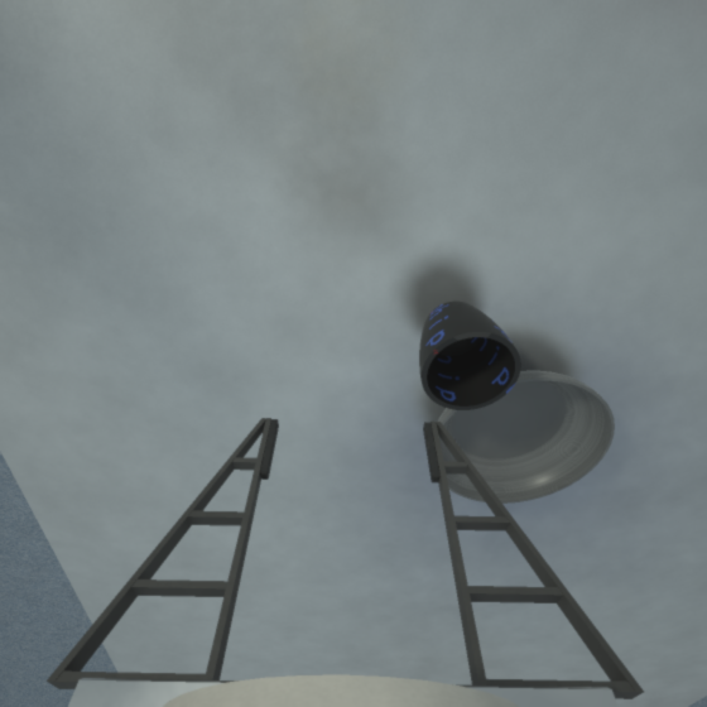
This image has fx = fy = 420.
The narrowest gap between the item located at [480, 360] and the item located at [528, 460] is 9 millimeters.
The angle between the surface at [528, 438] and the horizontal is 0 deg.
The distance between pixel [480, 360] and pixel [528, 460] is 121 millimeters.
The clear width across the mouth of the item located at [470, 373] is 47 millimeters.
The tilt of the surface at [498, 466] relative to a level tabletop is 37 deg.
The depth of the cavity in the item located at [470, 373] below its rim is 41 millimeters.
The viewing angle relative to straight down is 35 deg.
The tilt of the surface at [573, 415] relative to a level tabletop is 37 deg.
